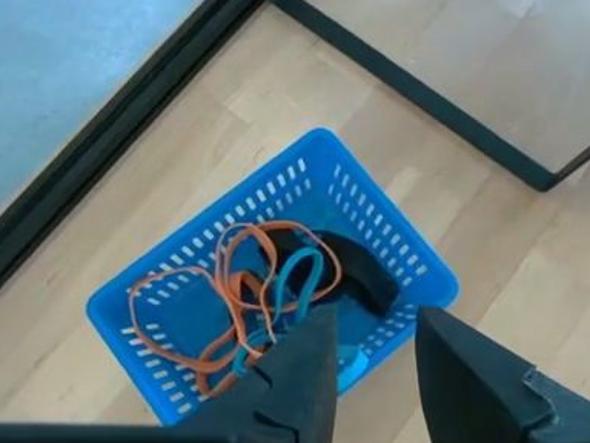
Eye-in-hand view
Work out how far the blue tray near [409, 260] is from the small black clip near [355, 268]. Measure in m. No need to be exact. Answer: 0.03
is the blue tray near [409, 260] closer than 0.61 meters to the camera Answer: Yes
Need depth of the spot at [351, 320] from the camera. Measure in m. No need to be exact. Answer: 0.29
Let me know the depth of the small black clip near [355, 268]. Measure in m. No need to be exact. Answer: 0.28
